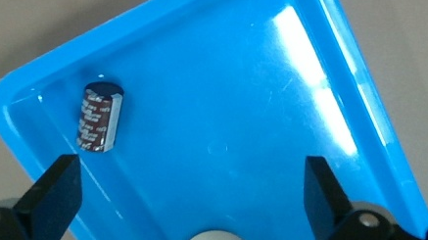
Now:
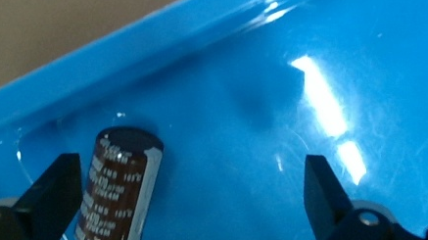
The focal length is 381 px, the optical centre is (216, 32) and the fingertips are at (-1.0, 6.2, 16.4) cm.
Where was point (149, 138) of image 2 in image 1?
[116, 88]
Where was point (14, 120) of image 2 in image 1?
[37, 80]
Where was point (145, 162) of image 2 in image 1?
[111, 101]
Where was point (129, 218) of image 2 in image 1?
[105, 132]
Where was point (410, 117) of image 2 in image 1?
[274, 72]
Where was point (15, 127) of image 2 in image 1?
[38, 84]
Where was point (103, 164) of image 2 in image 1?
[88, 102]
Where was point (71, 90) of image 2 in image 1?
[68, 63]
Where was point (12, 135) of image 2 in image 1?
[36, 88]
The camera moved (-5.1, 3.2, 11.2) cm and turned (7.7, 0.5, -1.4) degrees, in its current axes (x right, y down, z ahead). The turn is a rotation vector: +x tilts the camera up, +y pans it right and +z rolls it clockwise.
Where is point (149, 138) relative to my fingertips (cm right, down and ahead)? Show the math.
Same point in image 1: (116, 88)
Lens distortion: small
With the camera's turn undone = (116, 88) rotated by (-7.7, -0.5, 1.4) degrees = (107, 139)
Parallax in x = 107 - 149 = -42 px
Pixels from centre = 107 - 216 = -109 px
Depth = (focal length × move right - pixels from centre × move ahead) / parallax = (381 × (-5.1) - (-109) × 11.2) / (-42) = (-1943.1 - (-1220.8)) / (-42) = -722.3 / (-42) = 17.2 cm
Right of the camera = (x - centre x) × depth / focal length = (149 - 216) × 17.2 / 381 = -3.0 cm
Down from the camera = (y - centre y) × depth / focal length = (138 - 32) × 17.2 / 381 = 4.8 cm
From the fingertips = (right, down, depth) - fingertips = (-3.0, 4.8, 17.2) - (-1.0, 6.2, 16.4) = (-2.0, -1.4, 0.8) cm
Between the fingers? maybe
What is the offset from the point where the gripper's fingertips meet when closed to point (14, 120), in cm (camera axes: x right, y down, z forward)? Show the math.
Same point in image 1: (37, 80)
Lens distortion: small
With the camera's turn undone = (37, 80) rotated by (-7.7, -0.5, 1.4) degrees = (26, 129)
Parallax in x = 26 - 14 = 12 px
Pixels from centre = 26 - 216 = -190 px
Depth = (focal length × move right - pixels from centre × move ahead) / parallax = (381 × (-5.1) - (-190) × 11.2) / 12 = (-1943.1 - (-2128)) / 12 = 184.9 / 12 = 15.4 cm
Right of the camera = (x - centre x) × depth / focal length = (14 - 216) × 15.4 / 381 = -8.2 cm
Down from the camera = (y - centre y) × depth / focal length = (120 - 32) × 15.4 / 381 = 3.6 cm
From the fingertips = (right, down, depth) - fingertips = (-8.2, 3.6, 15.4) - (-1.0, 6.2, 16.4) = (-7.2, -2.6, -1.0) cm
Between the fingers? no
